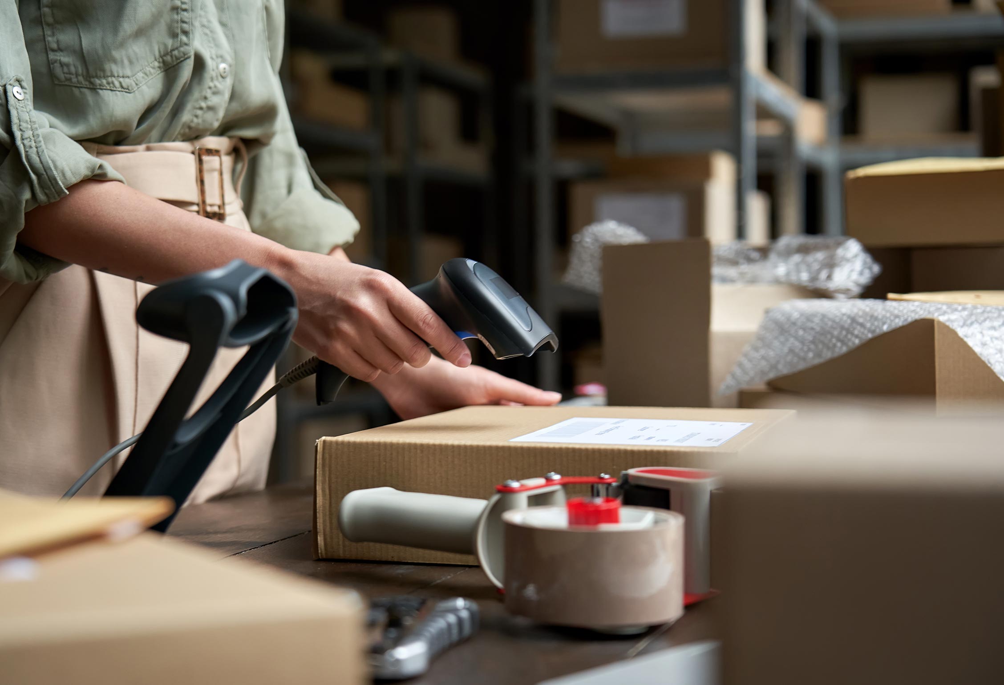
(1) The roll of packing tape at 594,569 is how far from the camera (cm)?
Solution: 92.6 cm.
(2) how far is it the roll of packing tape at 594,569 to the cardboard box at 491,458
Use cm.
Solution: 20.3 cm.
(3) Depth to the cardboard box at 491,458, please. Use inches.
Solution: 43.8 in.
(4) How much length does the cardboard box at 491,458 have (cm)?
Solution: 35.4 cm.
